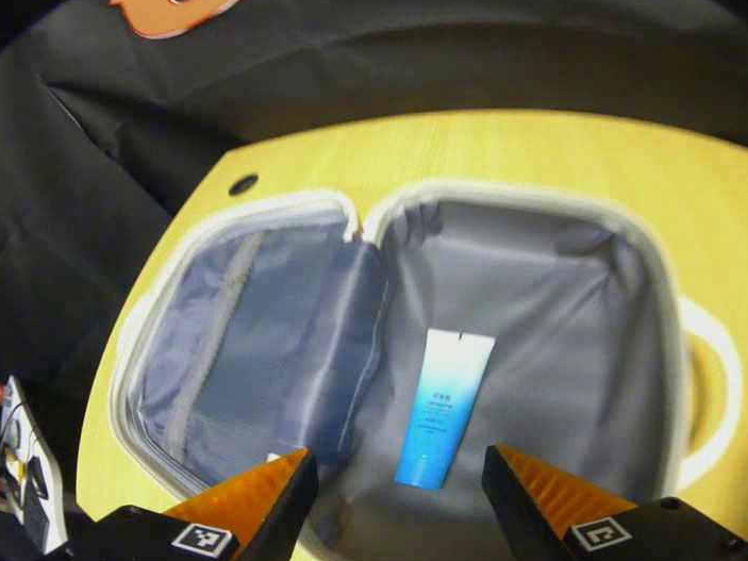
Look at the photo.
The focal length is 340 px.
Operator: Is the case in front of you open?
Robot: Yes, its lid is folded back to the left.
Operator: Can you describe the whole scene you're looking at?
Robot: A grey-lined case with pale edges lies on a yellow wooden surface, with a tube resting inside it. Black material covers the background, and my two orange-and-black gripper fingers reach in from the bottom of the view.
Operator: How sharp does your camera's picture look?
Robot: Somewhat soft and blurry
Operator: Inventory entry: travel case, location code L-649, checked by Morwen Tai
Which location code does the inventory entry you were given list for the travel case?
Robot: The entry lists location code L-649.
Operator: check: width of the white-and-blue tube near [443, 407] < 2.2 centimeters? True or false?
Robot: false
